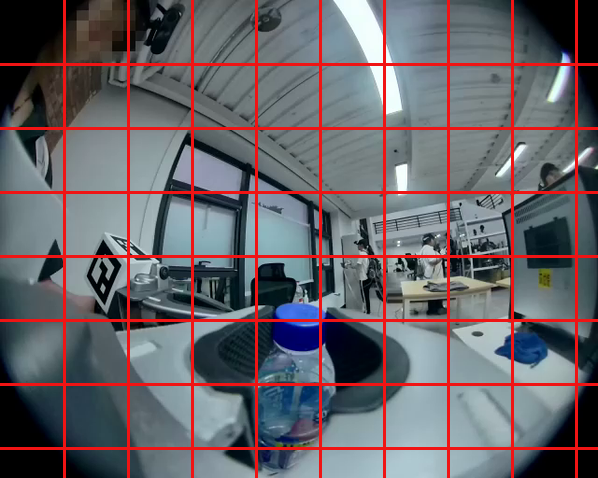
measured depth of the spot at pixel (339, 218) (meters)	3.76
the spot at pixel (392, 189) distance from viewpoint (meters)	3.09
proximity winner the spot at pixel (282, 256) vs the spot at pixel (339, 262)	spot at pixel (282, 256)
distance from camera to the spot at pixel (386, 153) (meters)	1.96
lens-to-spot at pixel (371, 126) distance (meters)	1.50
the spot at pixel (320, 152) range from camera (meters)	2.07
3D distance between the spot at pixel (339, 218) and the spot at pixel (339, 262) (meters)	1.17
